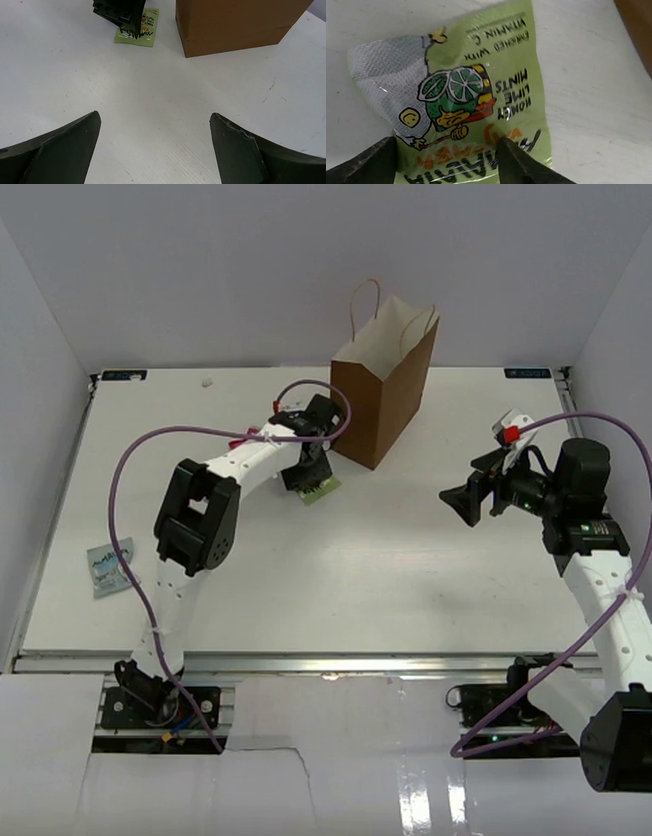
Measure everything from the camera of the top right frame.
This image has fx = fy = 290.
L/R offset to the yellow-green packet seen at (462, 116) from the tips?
About 0.8 centimeters right, I think.
